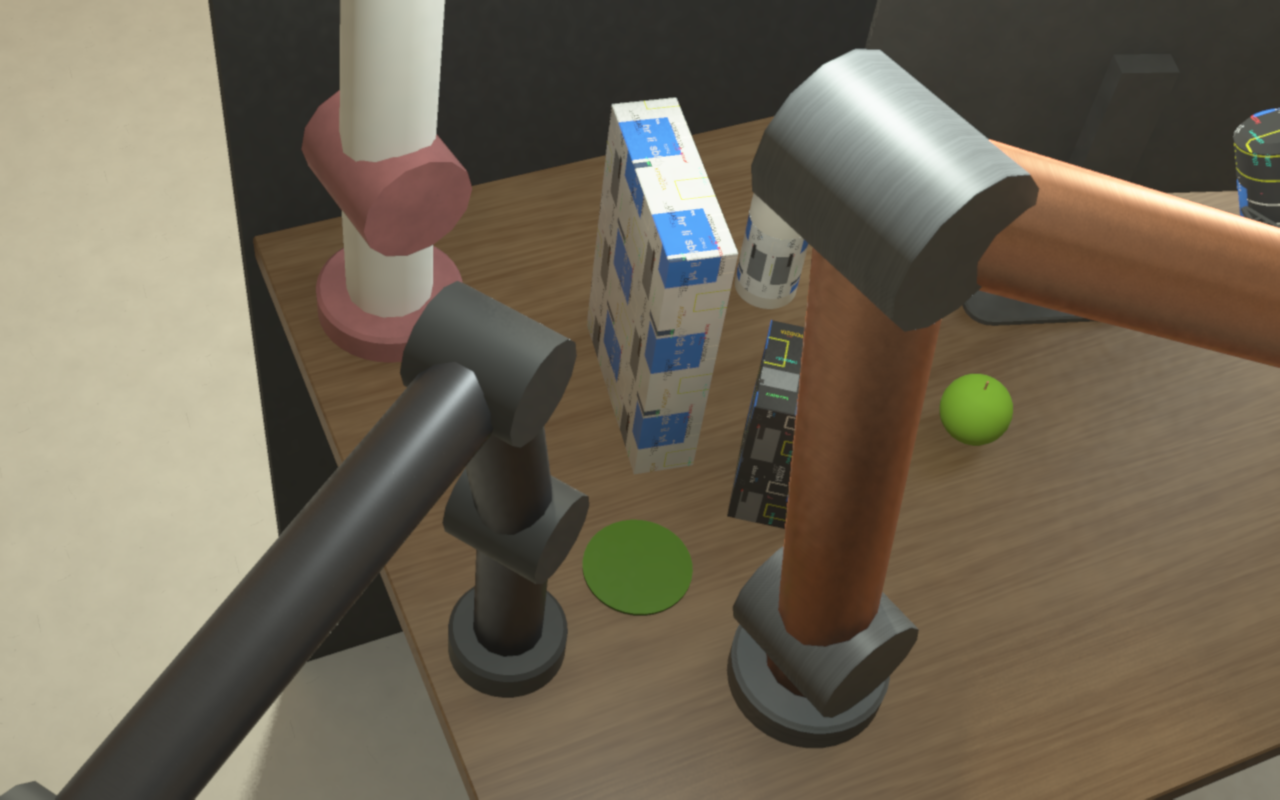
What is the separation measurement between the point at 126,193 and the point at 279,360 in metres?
1.170

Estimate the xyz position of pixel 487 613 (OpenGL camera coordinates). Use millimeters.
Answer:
(-118, -166, -1277)

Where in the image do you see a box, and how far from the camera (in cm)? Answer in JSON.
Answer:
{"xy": [658, 283], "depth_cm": 130.4}

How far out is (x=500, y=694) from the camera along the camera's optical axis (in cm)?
132.5

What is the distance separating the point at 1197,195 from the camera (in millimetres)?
1790

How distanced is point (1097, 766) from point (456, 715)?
0.525m

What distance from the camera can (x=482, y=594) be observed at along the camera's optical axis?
126.3 centimetres

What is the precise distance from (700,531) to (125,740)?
682 mm

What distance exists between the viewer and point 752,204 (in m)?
1.550

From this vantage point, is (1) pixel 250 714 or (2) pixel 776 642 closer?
(1) pixel 250 714

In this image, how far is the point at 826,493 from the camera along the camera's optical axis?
1.055m

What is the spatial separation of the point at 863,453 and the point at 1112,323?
0.171 metres

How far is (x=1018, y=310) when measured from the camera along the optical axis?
1.643 m

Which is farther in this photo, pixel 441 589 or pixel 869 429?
pixel 441 589

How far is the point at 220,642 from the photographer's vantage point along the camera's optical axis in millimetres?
882

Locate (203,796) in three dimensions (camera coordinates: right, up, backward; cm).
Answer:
(-57.0, -51.8, -214.9)

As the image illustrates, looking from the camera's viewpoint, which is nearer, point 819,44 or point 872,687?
point 872,687

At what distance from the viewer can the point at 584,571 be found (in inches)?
55.55
